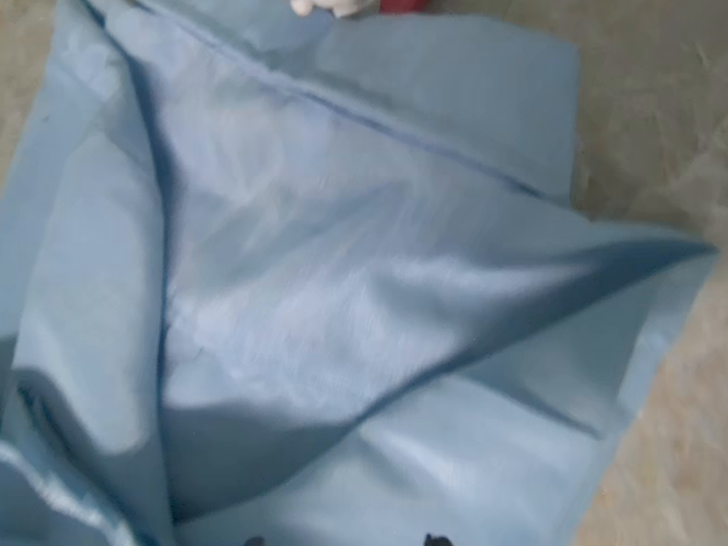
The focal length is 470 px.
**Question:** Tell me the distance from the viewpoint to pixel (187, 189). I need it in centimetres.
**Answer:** 17.9

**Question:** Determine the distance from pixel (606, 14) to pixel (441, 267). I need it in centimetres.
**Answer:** 9.8

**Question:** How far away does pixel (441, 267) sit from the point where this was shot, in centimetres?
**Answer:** 15.4

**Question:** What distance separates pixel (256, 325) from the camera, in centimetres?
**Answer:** 16.6

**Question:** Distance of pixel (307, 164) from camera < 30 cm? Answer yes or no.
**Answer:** yes

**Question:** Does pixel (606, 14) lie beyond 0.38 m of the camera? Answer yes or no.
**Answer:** no

